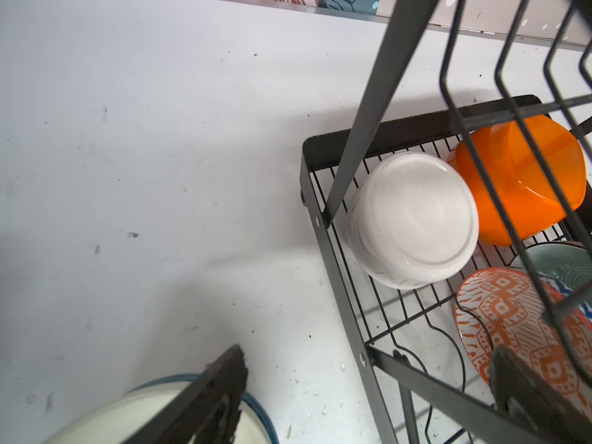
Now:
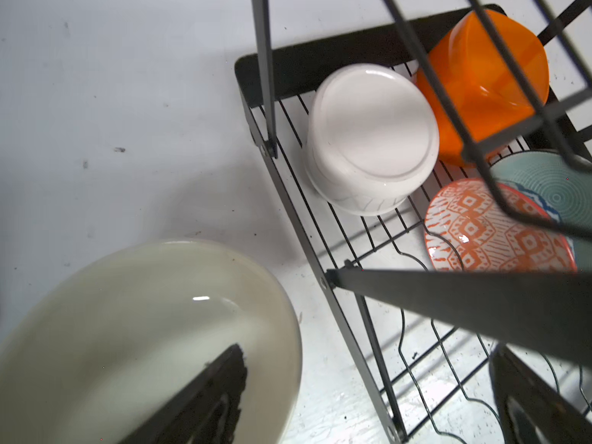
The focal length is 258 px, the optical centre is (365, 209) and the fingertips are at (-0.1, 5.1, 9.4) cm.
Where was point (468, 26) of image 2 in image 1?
[510, 130]
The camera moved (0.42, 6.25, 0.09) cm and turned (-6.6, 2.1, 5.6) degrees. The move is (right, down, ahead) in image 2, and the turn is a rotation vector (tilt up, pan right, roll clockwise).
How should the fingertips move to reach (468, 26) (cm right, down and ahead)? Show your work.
Match in image 1: (510, 130)
Lens distortion: small, but non-square pixels can throw off triangulation
Estimated depth ~ 20.1 cm
Right of the camera ~ 8.1 cm
Down from the camera ~ -13.3 cm
Offset = (right, down, depth) - fingertips = (8.1, -13.3, 20.1) - (-0.1, 5.1, 9.4) = (8.2, -18.4, 10.7) cm
Between the fingers? no
